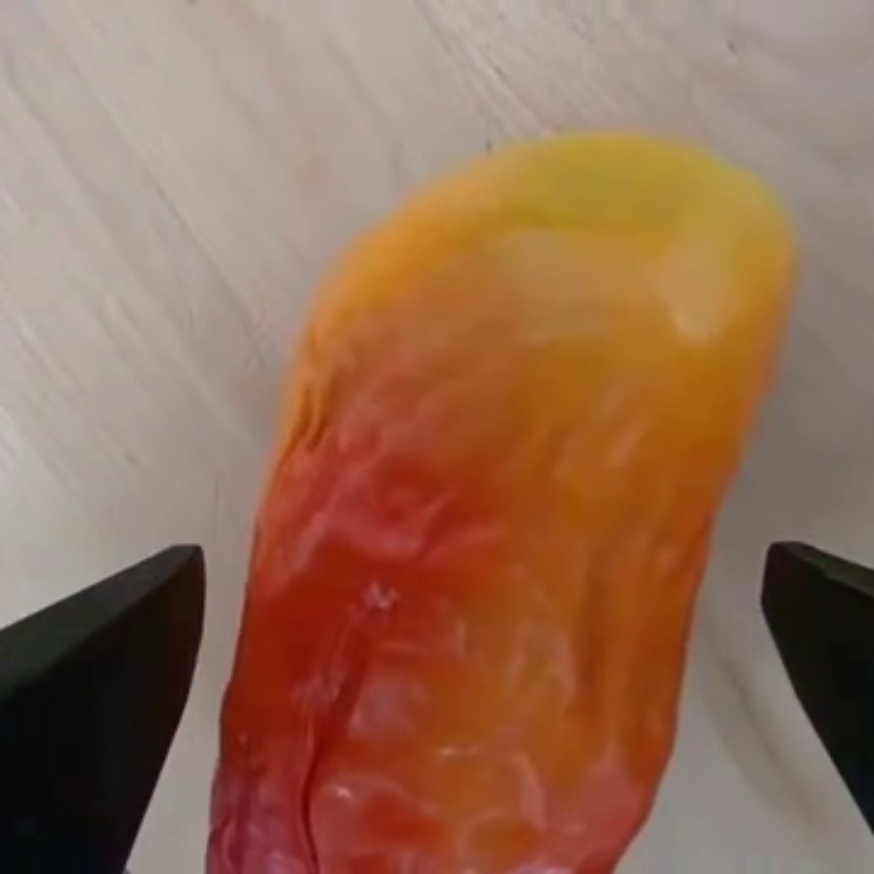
Along the hand's own axes, what displacement gets it to the fruit at (513, 511)? In centimeters, please. Reply in plain English.
Answer: The fruit at (513, 511) is 0.0cm to the right, 2.2cm up and 2.4cm back.
